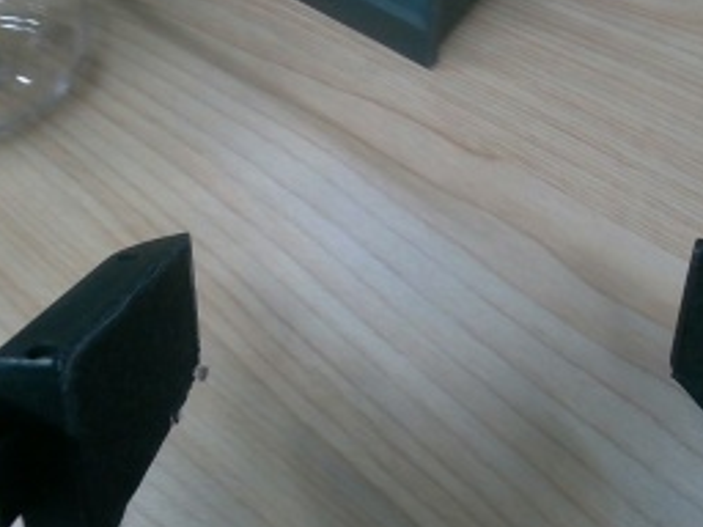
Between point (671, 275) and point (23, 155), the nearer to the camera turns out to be point (671, 275).
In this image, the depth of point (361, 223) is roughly 0.151 m.
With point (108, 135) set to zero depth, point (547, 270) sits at -0.030 m.
